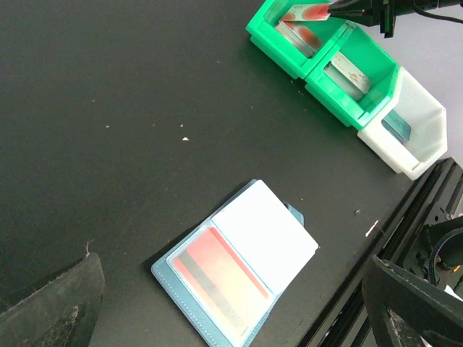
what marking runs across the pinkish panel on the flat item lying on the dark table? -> there's a greyish stripe running across the pinkish panel.
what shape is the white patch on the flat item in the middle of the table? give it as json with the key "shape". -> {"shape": "rectangle"}
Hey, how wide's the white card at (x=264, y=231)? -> 3.8 inches
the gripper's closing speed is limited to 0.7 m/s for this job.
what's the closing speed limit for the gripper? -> 0.7 m/s
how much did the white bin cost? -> can't tell from the photo
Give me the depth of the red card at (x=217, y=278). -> 9.7 inches
